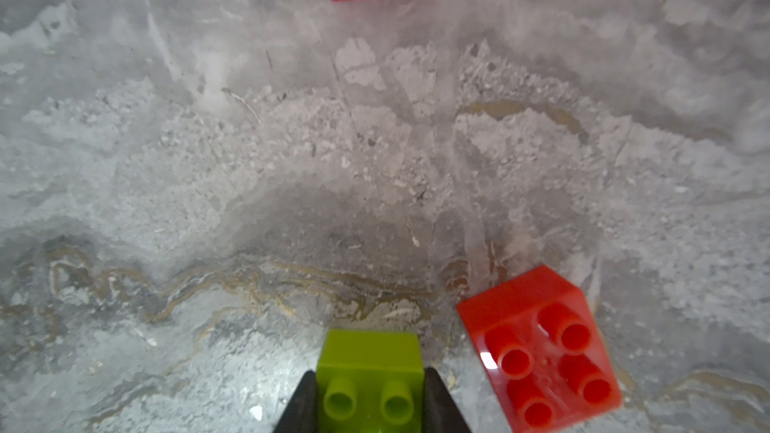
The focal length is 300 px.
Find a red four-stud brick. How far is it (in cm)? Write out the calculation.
Pixel: (542, 353)
Edges: (488, 377), (597, 328)
Span in the image = √((597 - 488)² + (377 - 328)²) = 120 px
Actual span ≈ 3.2 cm
Depth = focal length · actual span / span in the image = 300 · 3.2 / 120 = 8.0 cm
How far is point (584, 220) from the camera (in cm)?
9.7
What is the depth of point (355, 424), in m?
0.084
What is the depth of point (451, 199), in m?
0.098
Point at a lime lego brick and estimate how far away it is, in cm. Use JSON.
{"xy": [371, 398], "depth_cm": 8.4}
